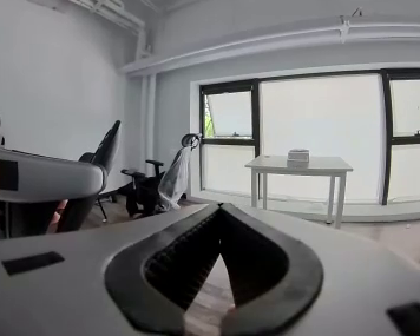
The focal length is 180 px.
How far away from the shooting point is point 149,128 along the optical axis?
8.709 feet

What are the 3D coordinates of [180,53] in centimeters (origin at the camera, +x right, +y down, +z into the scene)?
(-36.2, -130.7, 177.4)

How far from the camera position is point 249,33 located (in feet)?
4.461

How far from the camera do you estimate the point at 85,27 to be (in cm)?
174.0

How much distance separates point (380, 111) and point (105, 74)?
151.42 inches

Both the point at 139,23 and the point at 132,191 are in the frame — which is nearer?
the point at 132,191

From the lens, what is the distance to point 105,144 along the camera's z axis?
5.99 inches

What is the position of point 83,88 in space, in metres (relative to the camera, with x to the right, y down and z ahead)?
(-1.810, -1.008, 2.046)

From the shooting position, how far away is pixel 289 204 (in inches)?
89.32

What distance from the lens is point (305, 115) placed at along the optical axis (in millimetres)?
2027

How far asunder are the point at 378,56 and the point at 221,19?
200.2cm

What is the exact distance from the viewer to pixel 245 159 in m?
2.553

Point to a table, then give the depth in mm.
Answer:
(328, 166), 1319 mm

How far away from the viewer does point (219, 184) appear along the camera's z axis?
2849 millimetres

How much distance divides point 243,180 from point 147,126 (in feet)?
5.504

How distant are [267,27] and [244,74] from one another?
731mm

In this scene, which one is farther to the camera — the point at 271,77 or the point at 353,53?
the point at 271,77
